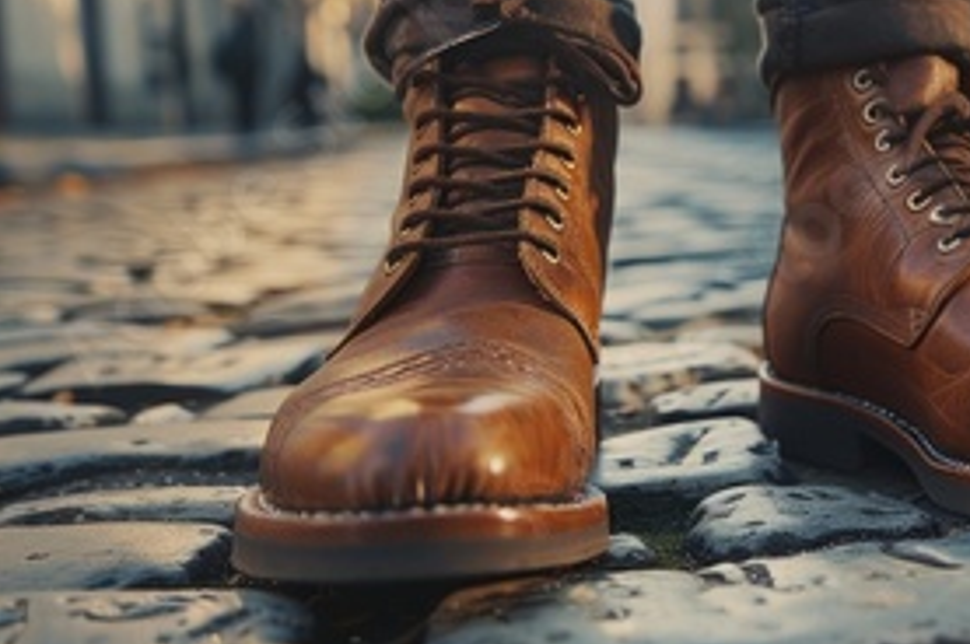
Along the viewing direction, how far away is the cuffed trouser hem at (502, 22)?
86.8 centimetres
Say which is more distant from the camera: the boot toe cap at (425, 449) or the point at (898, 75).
The point at (898, 75)
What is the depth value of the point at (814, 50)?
91.4 centimetres
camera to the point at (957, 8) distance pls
91.4 centimetres
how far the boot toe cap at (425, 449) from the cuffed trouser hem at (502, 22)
20.5 centimetres
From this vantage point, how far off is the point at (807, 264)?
92.0 centimetres
